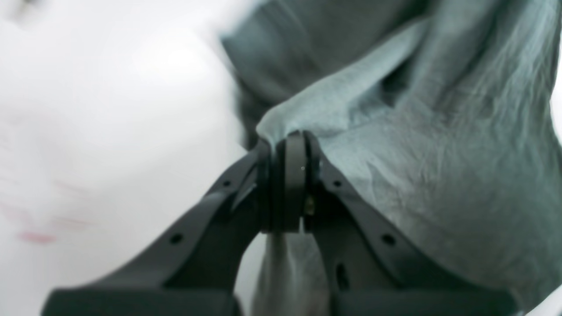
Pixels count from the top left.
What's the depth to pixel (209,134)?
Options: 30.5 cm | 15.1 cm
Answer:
30.5 cm
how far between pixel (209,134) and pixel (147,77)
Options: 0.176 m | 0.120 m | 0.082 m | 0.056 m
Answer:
0.120 m
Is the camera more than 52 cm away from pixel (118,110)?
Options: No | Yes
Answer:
No
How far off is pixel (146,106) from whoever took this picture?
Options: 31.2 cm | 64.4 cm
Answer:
31.2 cm
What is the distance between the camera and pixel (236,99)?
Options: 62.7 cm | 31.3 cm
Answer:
31.3 cm
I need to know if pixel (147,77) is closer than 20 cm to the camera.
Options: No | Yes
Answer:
No
